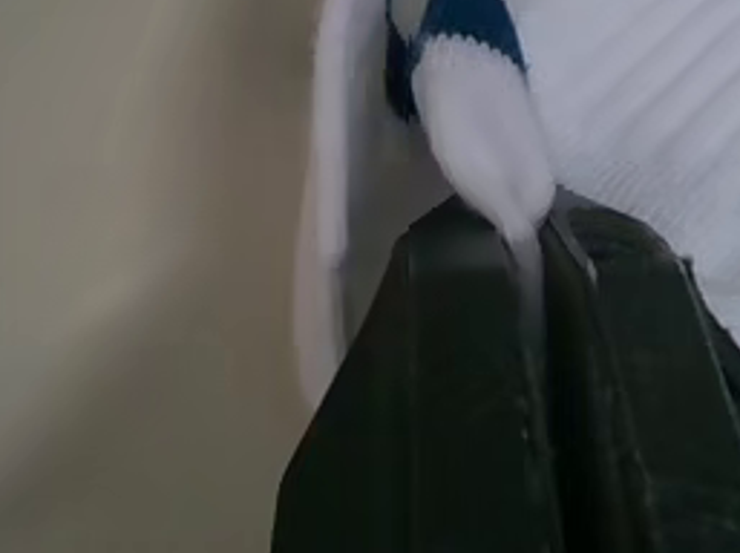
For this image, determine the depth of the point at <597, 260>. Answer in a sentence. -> Relative to the camera, the point at <597, 260> sits at a depth of 3.0 inches.
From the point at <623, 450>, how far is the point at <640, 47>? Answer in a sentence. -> The estimated distance from the point at <640, 47> to the point at <623, 450> is 2.3 inches.
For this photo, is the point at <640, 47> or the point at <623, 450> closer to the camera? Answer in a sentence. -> Of the point at <640, 47> and the point at <623, 450>, the lower depth value goes to the point at <623, 450>.
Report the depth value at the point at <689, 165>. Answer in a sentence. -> From the viewpoint of this photo, the point at <689, 165> is 4.3 inches away.
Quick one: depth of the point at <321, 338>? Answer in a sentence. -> Along the camera's viewing axis, the point at <321, 338> is 4.1 inches out.
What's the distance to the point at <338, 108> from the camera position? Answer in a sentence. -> Relative to the camera, the point at <338, 108> sits at a depth of 3.8 inches.
